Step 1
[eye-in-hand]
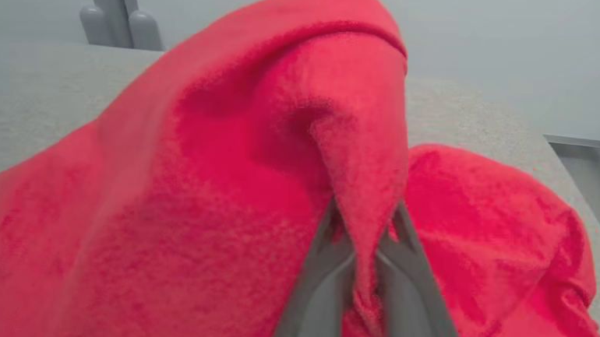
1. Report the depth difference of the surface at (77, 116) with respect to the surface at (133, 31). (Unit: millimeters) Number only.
-372
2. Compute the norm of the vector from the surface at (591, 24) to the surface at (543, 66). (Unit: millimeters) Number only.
105
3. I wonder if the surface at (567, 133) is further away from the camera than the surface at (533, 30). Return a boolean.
true
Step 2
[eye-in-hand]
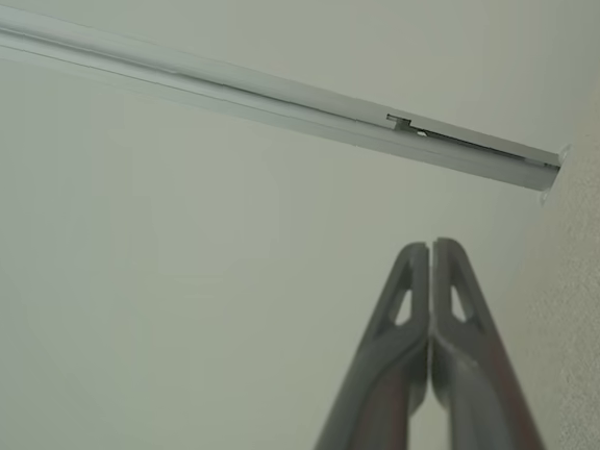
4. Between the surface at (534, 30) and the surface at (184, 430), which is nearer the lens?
surface at (534, 30)
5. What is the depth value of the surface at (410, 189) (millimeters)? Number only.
787
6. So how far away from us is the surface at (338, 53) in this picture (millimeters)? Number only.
706
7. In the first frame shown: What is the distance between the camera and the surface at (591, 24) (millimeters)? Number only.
598
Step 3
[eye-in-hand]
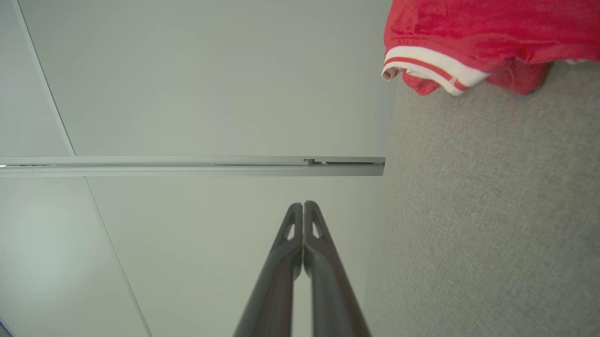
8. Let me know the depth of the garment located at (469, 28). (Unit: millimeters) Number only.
133
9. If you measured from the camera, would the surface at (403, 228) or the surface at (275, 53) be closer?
surface at (403, 228)
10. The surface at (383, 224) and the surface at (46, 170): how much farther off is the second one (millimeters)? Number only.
353
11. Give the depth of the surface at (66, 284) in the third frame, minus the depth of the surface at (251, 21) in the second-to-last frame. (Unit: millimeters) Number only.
246
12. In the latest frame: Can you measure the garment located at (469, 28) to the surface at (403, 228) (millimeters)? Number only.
233
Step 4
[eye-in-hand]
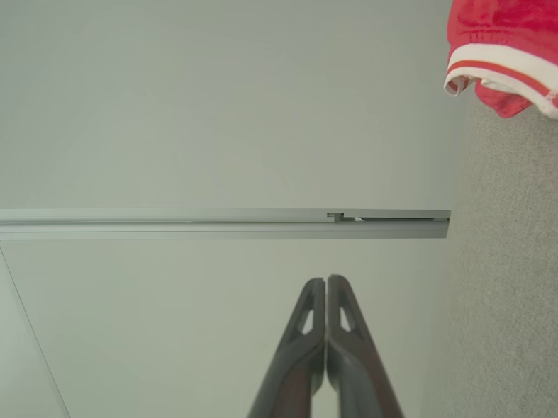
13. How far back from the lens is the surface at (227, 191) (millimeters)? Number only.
763
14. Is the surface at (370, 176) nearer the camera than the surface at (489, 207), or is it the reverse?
surface at (489, 207)
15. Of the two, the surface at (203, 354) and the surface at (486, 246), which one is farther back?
surface at (203, 354)
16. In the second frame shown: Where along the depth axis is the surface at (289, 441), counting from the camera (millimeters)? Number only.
1104
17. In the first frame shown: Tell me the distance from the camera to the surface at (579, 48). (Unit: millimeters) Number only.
632
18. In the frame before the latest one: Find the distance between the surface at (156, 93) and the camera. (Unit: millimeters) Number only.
667
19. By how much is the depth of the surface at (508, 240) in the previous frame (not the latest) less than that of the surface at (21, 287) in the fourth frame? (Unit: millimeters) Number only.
716
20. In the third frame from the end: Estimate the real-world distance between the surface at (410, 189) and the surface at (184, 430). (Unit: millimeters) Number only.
701
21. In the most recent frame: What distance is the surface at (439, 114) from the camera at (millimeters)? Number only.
666
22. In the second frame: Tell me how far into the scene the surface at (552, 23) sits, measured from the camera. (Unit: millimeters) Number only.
623
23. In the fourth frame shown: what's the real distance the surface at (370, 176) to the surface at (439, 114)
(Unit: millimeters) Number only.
176
